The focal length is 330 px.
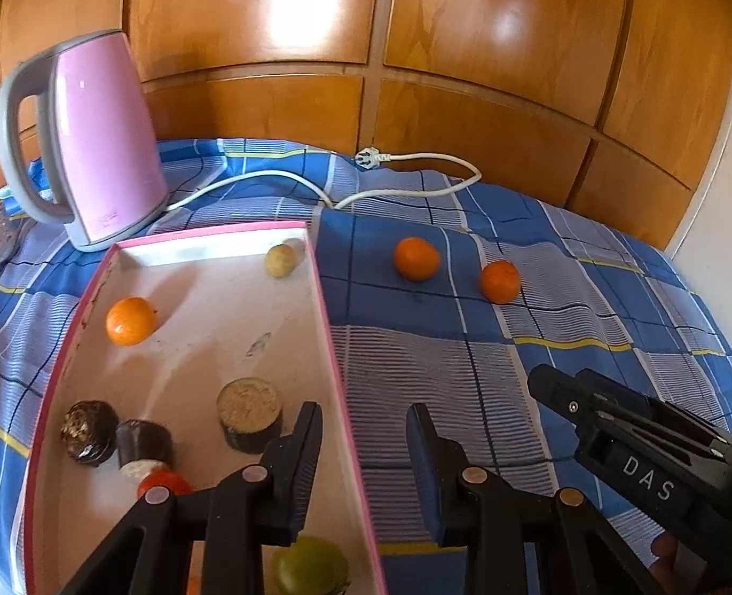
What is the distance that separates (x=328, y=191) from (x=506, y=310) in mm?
255

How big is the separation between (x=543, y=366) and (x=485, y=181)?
1.398ft

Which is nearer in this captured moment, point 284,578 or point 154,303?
point 284,578

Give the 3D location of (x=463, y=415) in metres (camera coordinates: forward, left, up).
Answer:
(0.197, -0.063, -0.075)

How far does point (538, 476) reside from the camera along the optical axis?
16.4 cm

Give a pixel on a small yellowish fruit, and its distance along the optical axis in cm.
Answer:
[280, 260], 25.2 cm

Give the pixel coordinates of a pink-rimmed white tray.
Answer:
(333,349)

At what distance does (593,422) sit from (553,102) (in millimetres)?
519

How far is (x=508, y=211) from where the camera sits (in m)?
0.42

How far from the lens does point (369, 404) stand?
0.20 metres

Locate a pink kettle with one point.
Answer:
(99,140)

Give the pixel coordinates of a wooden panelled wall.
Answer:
(366, 33)

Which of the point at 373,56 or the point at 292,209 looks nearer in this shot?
the point at 292,209

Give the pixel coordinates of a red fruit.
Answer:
(165,483)

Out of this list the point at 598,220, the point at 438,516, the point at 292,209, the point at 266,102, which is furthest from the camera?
the point at 598,220

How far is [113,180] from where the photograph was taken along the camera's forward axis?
24.7 cm

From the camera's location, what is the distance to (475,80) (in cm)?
38.2

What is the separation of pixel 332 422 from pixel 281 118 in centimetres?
42.6

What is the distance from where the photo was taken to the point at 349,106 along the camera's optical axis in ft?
1.36

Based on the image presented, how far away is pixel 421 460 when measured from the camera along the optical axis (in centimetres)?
8.6

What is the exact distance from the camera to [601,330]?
279 millimetres

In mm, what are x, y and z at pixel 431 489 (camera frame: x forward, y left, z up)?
(72, -17, -49)

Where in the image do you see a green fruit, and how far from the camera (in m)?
(312, 570), 0.097 m
